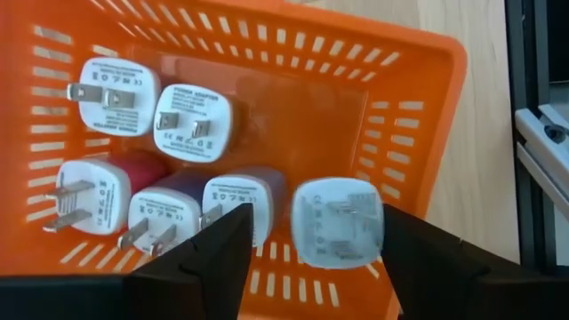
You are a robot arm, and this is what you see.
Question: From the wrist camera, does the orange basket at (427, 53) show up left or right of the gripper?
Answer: I'm going with right.

